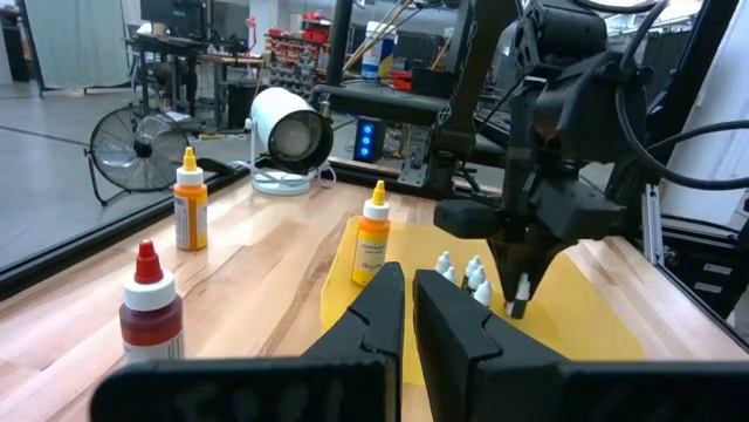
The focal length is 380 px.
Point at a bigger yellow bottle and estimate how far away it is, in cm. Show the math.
Position in the image: (372, 233)
Endpoints: (358, 231), (387, 234)
Size in pixels = sqrt((387 - 358)^2 + (234 - 231)^2) = 29 px
Actual size: about 3.2 cm
Distance from the camera = focal length * actual size / size in pixels = 380 * 3.2 / 29 = 41.9 cm
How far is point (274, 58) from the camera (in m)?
3.645
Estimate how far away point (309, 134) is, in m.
0.670
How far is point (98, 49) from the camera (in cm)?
368.1
